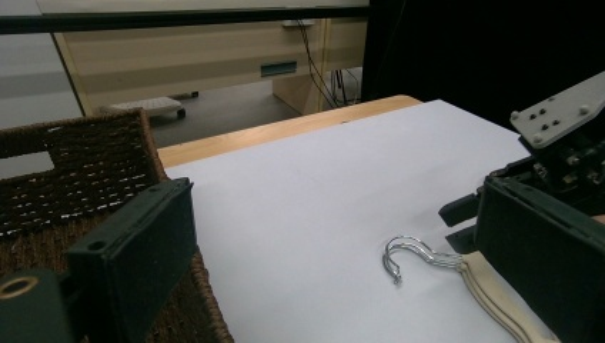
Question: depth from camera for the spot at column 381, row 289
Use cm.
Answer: 30.0 centimetres

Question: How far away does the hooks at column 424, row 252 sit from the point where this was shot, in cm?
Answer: 33.8 centimetres

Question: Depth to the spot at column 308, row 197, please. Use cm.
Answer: 40.8 centimetres

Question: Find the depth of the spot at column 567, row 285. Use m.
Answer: 0.066 metres

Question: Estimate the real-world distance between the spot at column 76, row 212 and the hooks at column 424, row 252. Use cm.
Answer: 38.9 centimetres

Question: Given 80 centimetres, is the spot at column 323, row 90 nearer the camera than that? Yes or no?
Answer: no

